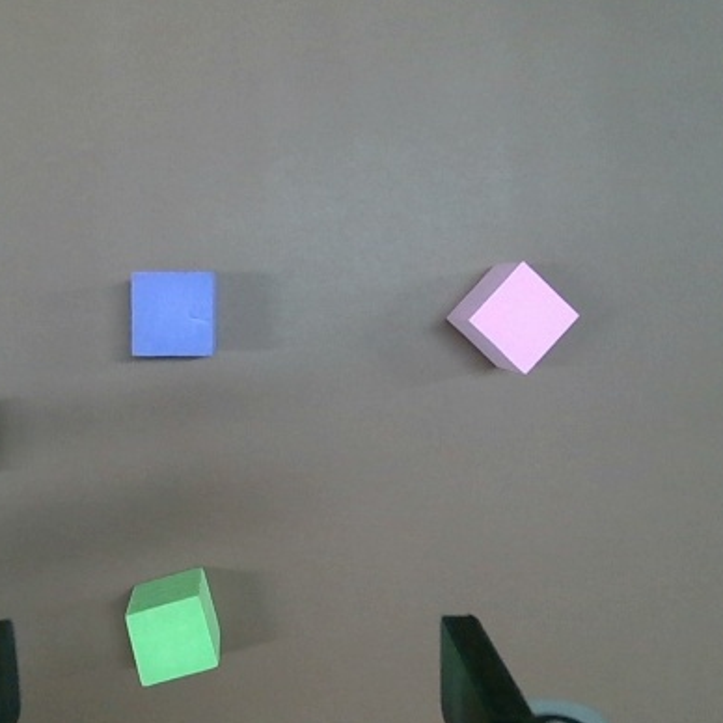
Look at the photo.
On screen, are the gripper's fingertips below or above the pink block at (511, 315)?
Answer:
In the photo, the gripper's fingertips are below the pink block at (511, 315).
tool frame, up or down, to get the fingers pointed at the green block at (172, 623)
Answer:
In the gripper's own frame, pointing straight at the green block at (172, 623) requires the gripper to move down.
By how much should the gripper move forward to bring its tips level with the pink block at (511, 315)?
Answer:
Close to 37.6 cm.
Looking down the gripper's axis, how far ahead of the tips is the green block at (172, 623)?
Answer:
About 35.0 cm, forward only.
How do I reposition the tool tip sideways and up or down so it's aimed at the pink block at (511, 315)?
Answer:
Shift it 18.7 cm to the right and 5.2 cm up.
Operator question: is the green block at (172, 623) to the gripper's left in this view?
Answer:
yes
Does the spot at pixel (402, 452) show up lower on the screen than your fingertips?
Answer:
No.
